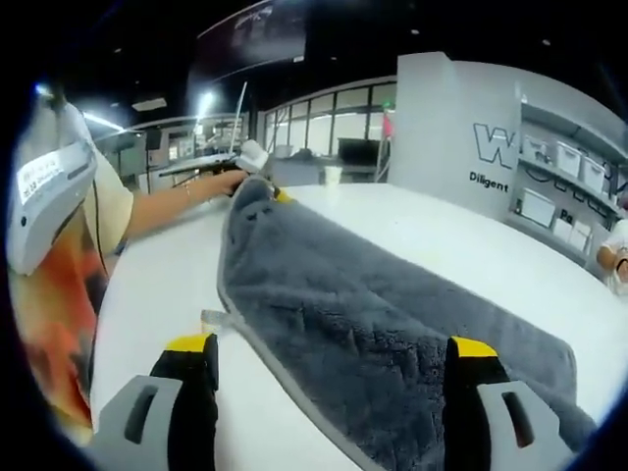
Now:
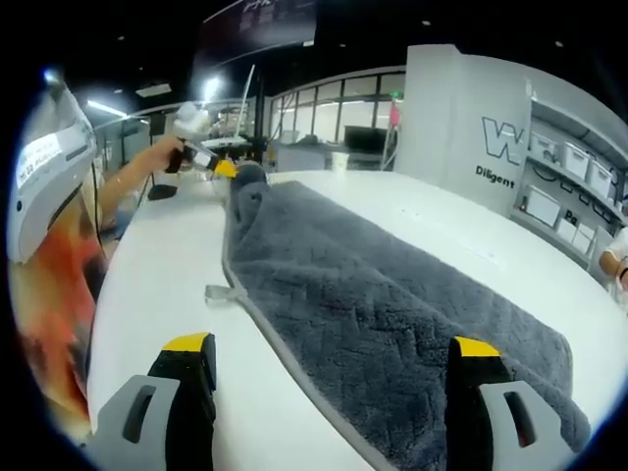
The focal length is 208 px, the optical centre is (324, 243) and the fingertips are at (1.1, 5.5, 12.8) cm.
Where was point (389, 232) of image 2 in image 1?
[384, 248]
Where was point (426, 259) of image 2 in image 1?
[423, 276]
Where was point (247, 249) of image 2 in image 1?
[243, 274]
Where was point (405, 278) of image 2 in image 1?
[403, 299]
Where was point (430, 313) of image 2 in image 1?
[431, 333]
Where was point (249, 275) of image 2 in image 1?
[245, 301]
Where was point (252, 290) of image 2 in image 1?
[249, 317]
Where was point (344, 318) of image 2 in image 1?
[343, 342]
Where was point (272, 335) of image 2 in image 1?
[272, 362]
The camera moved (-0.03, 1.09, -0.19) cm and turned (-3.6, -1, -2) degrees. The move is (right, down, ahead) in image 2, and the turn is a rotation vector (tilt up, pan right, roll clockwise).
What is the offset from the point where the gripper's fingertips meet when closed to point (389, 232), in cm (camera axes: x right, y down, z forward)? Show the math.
Same point in image 1: (384, 248)
Lens distortion: small
With the camera's turn undone = (384, 248) rotated by (3.6, 1, 2) degrees = (388, 237)
Disparity in y = 237 − 232 = 5 px, too small to triangulate
Estimated depth ≈ 35.7 cm
Right of the camera ≈ 11.4 cm
Down from the camera ≈ -2.1 cm
From the fingertips = (right, down, depth) − fingertips = (11.4, -2.1, 35.7) − (1.1, 5.5, 12.8) = (10.3, -7.6, 22.9) cm
If I closed now, would that point be between the fingertips? no
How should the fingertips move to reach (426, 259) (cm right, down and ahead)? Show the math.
Same point in image 1: (423, 276)
Lens distortion: small
With the camera's turn undone = (423, 276) rotated by (3.6, 1, 2) degrees = (426, 266)
Disparity in y = 266 − 259 = 7 px, too small to triangulate
Estimated depth ≈ 27.5 cm
Right of the camera ≈ 14.7 cm
Down from the camera ≈ 2.3 cm
From the fingertips = (right, down, depth) − fingertips = (14.7, 2.3, 27.5) − (1.1, 5.5, 12.8) = (13.6, -3.2, 14.7) cm
If I closed now, would that point be between the fingertips? no
